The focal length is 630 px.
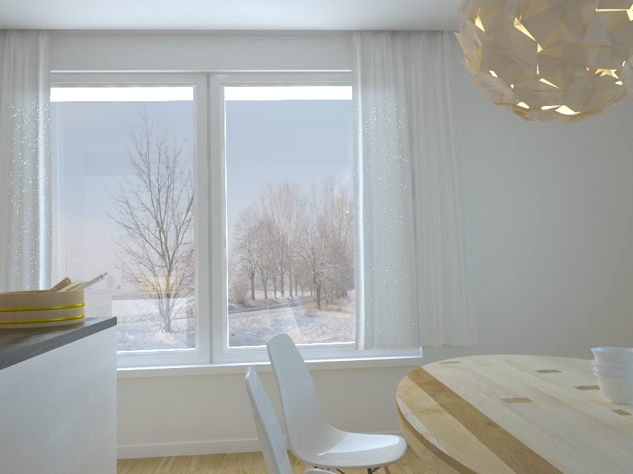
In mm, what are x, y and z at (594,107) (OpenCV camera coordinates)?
(814, -379, 1813)

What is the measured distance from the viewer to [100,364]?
9.07ft

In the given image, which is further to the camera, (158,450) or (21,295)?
(158,450)

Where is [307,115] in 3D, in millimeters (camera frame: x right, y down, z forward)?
(-60, -827, 4260)

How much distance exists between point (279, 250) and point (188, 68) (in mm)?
1348

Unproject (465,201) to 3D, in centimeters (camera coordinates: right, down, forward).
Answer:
(98, -23, 414)

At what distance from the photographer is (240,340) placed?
4.18 meters

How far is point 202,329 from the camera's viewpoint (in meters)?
4.13

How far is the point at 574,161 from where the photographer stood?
4260 millimetres

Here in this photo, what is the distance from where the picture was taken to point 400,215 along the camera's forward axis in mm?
4066

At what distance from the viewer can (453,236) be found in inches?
162

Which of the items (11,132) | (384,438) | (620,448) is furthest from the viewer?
(11,132)

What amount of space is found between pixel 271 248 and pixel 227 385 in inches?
36.1

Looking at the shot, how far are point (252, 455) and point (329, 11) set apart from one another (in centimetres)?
277

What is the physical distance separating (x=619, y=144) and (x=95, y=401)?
12.0ft

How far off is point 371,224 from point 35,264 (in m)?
2.11

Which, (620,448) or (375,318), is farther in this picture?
(375,318)

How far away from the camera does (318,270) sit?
4.22 metres

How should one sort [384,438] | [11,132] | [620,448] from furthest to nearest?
[11,132], [384,438], [620,448]

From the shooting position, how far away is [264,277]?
4201 mm

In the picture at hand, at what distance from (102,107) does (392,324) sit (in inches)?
93.6

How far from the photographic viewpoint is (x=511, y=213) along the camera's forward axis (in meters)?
4.22

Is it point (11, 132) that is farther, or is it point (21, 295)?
point (11, 132)
